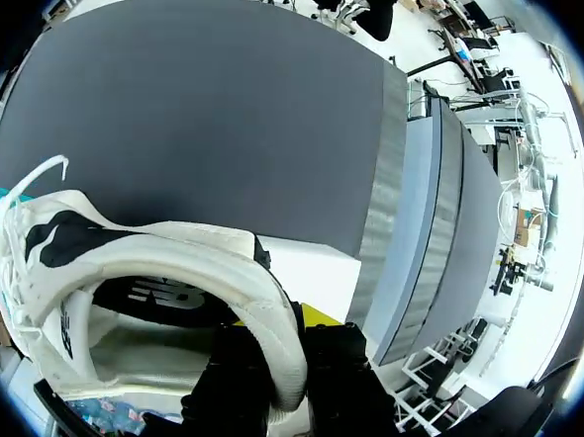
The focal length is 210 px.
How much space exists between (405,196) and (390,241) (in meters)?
0.356

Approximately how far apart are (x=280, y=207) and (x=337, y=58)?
472mm

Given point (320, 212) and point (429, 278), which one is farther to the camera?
point (429, 278)

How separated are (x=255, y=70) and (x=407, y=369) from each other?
11.919 feet

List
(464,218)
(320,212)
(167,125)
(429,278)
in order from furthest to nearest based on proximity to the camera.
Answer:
(464,218)
(429,278)
(320,212)
(167,125)

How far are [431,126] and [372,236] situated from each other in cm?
64.2

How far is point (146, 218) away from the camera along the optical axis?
1.192 feet

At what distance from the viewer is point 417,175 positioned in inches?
31.12

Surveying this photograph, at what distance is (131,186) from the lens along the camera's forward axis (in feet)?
1.125

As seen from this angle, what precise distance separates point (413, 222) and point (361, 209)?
1.332 feet

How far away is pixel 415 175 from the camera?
0.802 metres

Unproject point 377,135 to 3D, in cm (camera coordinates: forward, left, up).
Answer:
(54.1, -25.0, 24.2)

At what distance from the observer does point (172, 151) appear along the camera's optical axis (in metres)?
0.368

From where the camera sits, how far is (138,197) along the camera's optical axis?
0.352m

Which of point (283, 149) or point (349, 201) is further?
point (349, 201)

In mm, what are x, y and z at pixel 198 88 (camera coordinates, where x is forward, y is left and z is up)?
(365, 206, 291)

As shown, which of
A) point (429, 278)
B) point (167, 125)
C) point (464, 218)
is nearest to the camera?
point (167, 125)

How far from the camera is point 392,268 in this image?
83.7 cm

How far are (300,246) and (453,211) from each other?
0.816 meters

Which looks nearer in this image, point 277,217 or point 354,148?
point 277,217

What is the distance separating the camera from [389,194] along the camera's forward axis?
1.893 feet

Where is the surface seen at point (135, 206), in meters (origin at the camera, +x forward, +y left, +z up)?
(0.352, 0.331, 0.029)

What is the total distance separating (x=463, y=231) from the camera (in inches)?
32.32
